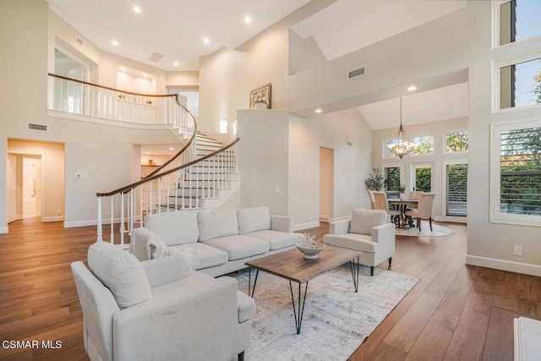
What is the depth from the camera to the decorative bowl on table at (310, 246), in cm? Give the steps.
Edges: (300, 237), (318, 254)
True size across the line of sight ≈ 26.3 cm
Apparent size = sqrt((318 - 300)^2 + (254 - 237)^2) = 25 px
Focal length ≈ 250 px
Distance = focal length * true size / apparent size = 250 * 26.3 / 25 = 263.0 cm
